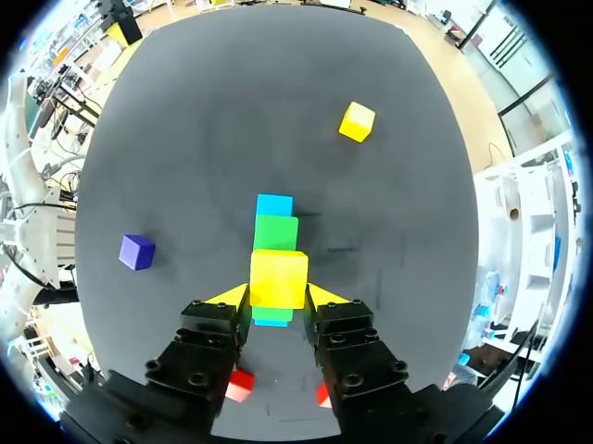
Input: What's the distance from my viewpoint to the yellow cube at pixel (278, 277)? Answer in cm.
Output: 9.3 cm
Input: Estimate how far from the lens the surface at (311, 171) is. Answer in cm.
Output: 20.1 cm
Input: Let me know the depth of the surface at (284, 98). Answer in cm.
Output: 21.2 cm
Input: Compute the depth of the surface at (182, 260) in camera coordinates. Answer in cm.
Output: 18.8 cm
